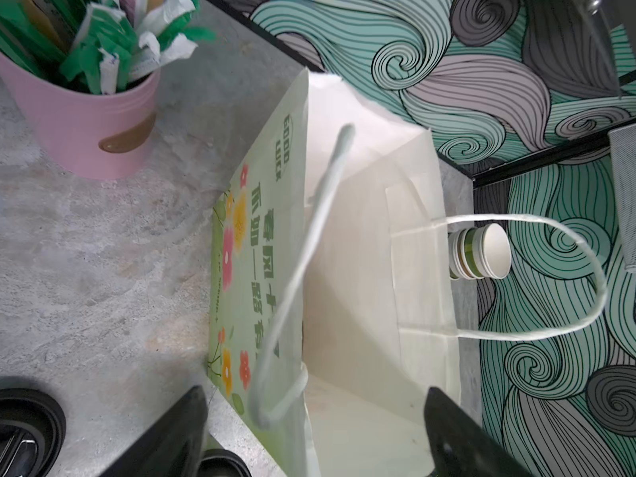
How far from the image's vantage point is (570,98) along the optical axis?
1.867 feet

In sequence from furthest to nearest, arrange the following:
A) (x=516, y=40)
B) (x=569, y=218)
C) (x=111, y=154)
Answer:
(x=569, y=218)
(x=516, y=40)
(x=111, y=154)

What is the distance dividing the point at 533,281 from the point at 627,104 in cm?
39.3

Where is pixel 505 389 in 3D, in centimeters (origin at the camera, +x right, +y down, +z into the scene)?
(48.8, 36.7, 69.0)

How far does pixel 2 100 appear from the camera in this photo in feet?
0.88

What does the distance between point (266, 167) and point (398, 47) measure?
18.52 inches

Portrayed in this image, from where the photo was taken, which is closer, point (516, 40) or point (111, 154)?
point (111, 154)

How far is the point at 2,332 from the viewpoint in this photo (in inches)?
9.51

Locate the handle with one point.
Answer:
[312, 247]

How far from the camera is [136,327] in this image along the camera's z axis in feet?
0.98

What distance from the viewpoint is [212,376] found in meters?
0.31

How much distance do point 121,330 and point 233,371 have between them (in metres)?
0.16

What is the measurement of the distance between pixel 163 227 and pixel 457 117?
2.201 feet

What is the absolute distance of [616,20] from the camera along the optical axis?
0.29m

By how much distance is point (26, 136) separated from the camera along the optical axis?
0.27 m

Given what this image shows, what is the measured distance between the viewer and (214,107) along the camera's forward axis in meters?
0.39

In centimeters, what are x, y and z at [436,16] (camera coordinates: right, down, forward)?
(19.6, -34.3, 45.4)

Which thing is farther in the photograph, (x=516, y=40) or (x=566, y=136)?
(x=566, y=136)
